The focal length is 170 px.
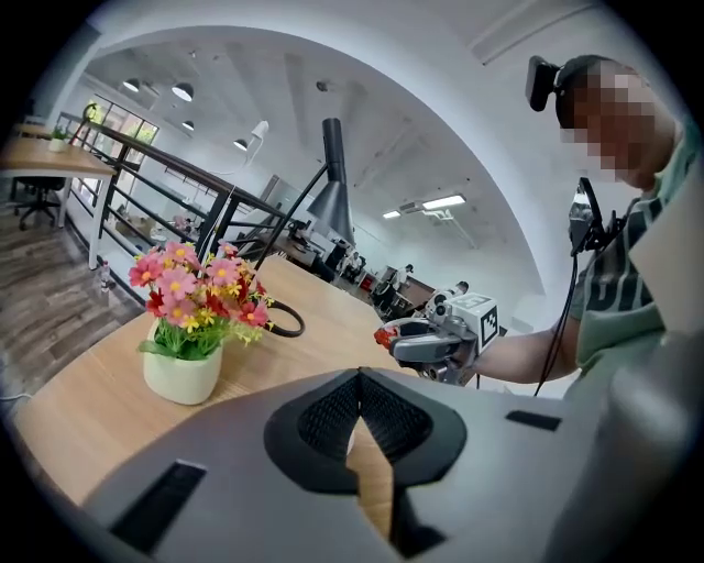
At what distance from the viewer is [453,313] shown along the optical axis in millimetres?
253

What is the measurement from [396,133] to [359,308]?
11.204 feet

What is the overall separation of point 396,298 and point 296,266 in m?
3.98

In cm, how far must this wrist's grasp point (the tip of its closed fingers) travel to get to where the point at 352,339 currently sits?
50.7

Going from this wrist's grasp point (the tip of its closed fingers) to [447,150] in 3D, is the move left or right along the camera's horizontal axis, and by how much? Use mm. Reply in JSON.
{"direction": "right", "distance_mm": 1487}

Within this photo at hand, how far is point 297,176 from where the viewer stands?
203.86 inches

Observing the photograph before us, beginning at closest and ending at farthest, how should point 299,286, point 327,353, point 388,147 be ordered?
point 327,353 < point 299,286 < point 388,147

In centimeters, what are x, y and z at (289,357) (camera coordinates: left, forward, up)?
(14.3, 33.4, -16.1)

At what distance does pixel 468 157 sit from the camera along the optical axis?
189.8 centimetres

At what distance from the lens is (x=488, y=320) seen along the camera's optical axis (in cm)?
21.0

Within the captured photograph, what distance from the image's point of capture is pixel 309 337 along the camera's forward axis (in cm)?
45.2

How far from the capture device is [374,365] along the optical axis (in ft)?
1.67

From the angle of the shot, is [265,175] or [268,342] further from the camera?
[265,175]

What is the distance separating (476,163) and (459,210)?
1.31m

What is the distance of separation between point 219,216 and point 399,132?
130.98 inches

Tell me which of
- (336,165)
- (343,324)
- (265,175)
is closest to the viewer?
(336,165)

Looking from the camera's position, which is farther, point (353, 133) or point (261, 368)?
point (353, 133)

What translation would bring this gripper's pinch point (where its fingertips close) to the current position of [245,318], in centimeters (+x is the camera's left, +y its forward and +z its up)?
(11.5, 3.3, 2.1)

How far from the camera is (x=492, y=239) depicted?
9.399 feet

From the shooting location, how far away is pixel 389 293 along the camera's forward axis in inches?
186.90

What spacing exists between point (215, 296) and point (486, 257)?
13.108 feet

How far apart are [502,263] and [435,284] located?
64.43 inches

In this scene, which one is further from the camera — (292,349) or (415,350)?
(292,349)

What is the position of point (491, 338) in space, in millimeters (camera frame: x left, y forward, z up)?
(-216, 215, -85)

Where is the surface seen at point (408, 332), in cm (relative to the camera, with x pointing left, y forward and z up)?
(-9.1, 27.0, -8.1)

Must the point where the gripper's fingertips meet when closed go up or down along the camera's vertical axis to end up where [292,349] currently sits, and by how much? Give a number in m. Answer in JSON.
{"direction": "down", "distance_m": 0.098}

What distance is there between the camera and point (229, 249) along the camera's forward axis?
19.0 cm
